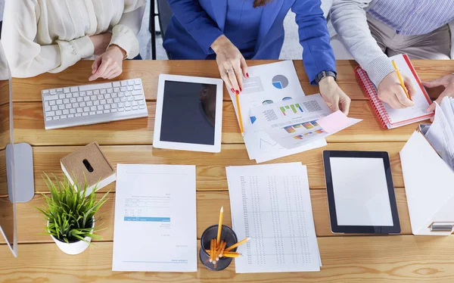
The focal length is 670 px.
To pick up the document page seen at <273, 218>, how wide is it across (m)? Number only.
Answer:
0.21
How much length does the white computer keyboard have (m)? Number only.
Answer:
0.28
In the real world, how wide is the black tablet seen at <360, 192> (m)? Number only.
Answer:
0.19
Width of the red spiral notebook please. In m, please. Number only.
Answer:
0.17
The white tablet seen at <188, 113> width (m)? Number only.
Answer:
0.19
The printed chart document seen at <300, 121> length (m)? Number only.
Answer:
0.28
